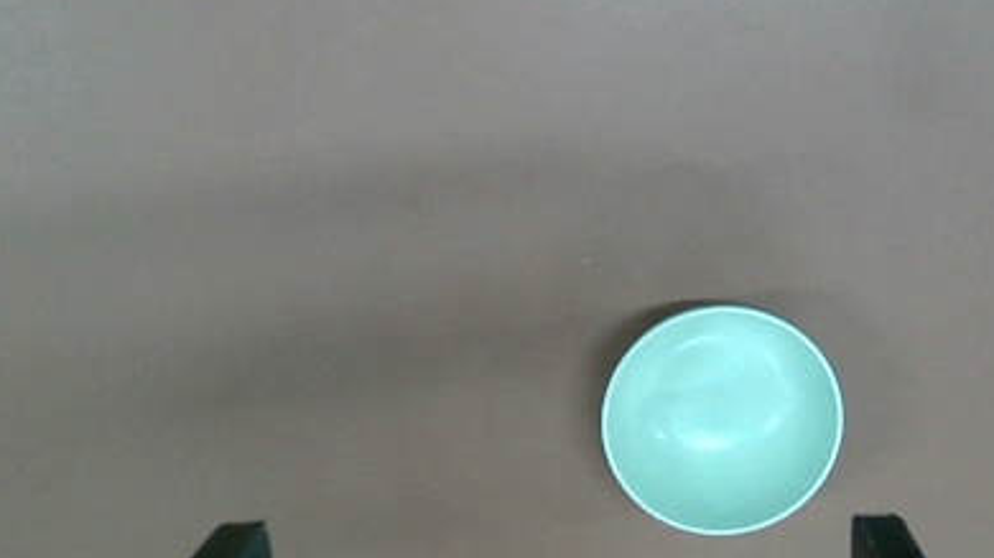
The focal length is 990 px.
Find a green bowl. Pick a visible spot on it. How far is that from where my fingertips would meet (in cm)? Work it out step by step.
Where the fingertips would meet: pixel (563, 536), depth ≈ 16.4 cm
Green bowl: pixel (720, 421), depth ≈ 59.5 cm
Forward = object depth - fingertip depth = 59.5 - 16.4 = 43.1 cm
Right of the fingertips ≈ 6.6 cm
Down from the fingertips ≈ 8.8 cm
Total distance = √(forward² + right² + down²) = √(43.1² + 6.6² + 8.8²) = 44.5 cm
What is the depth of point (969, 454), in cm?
60.7
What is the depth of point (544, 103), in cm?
57.1
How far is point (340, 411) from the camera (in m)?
0.599
